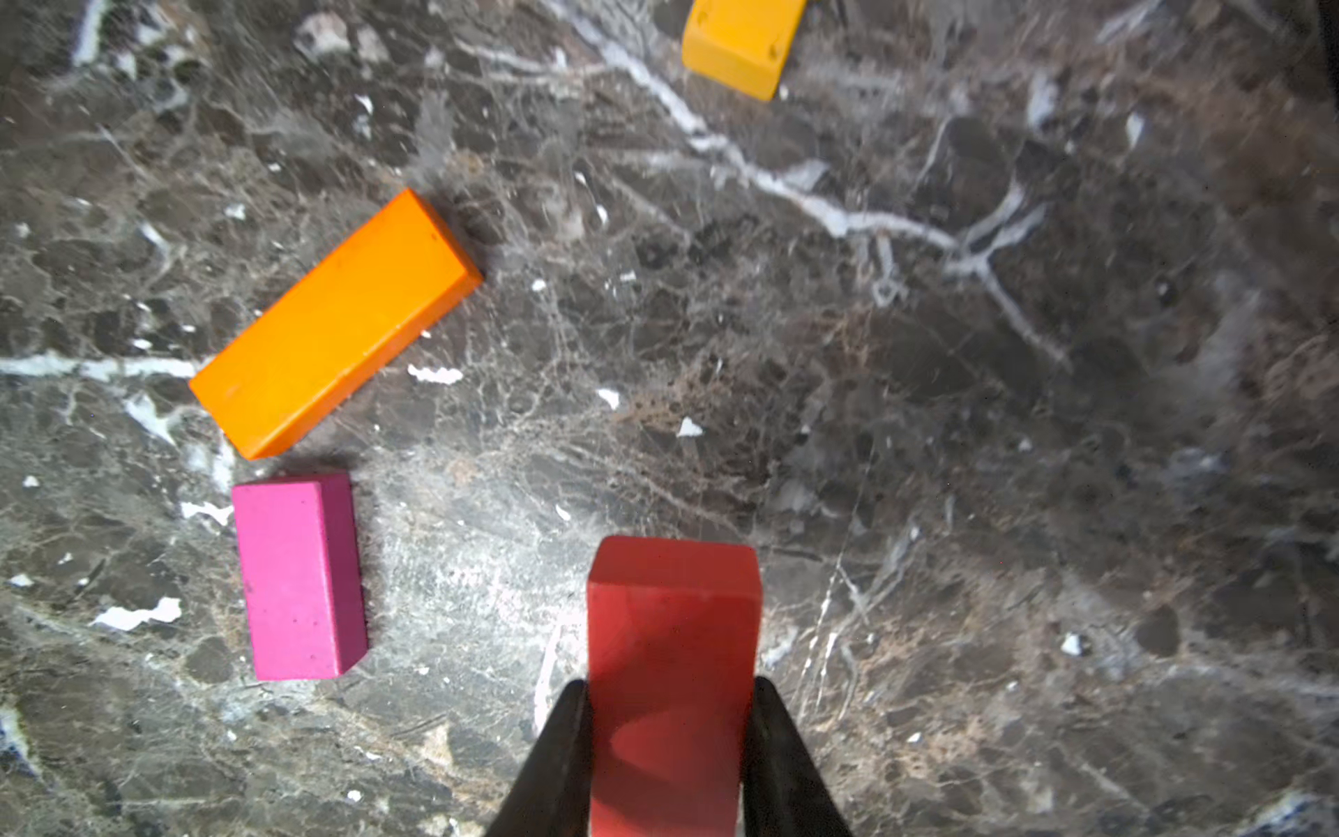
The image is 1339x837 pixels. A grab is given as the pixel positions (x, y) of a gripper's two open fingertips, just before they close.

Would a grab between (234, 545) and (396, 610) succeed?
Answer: Yes

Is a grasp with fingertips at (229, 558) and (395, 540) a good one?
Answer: Yes

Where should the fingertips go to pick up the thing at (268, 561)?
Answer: [[274, 688], [364, 445]]

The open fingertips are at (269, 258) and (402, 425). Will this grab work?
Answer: Yes

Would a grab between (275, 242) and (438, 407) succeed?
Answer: Yes

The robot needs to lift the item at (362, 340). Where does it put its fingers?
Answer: [[297, 261], [400, 400]]

